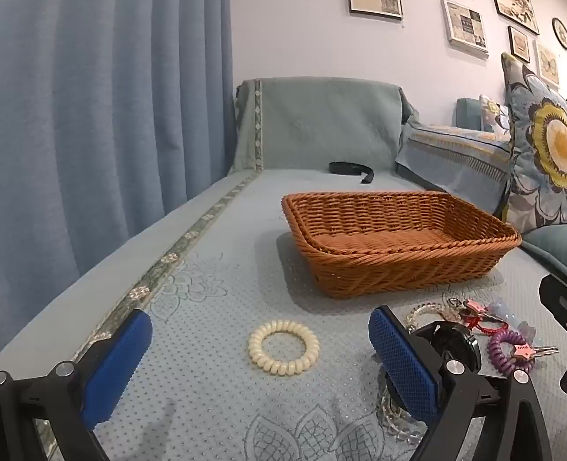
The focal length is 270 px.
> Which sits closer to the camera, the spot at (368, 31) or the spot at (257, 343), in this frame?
the spot at (257, 343)
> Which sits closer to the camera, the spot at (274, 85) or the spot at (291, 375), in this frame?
the spot at (291, 375)
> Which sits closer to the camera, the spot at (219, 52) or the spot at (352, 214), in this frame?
the spot at (352, 214)
